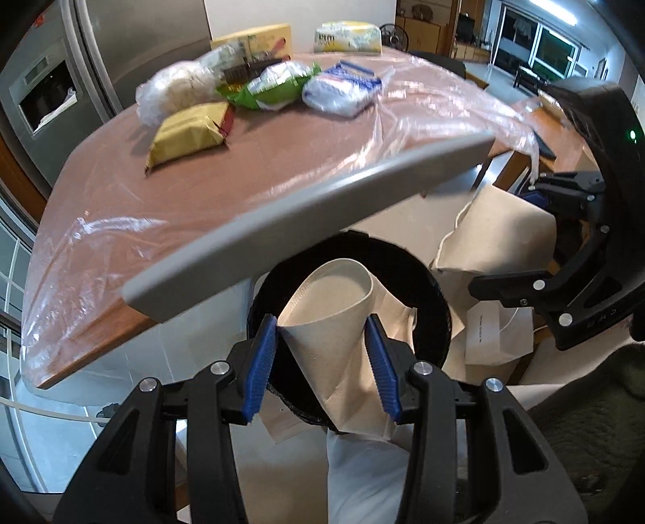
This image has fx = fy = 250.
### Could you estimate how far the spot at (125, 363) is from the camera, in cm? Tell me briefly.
76.3 centimetres.

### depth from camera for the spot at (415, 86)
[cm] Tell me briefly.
Looks like 24.1 centimetres.

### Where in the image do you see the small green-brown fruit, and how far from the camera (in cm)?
I can't tell, because I don't see any small green-brown fruit.

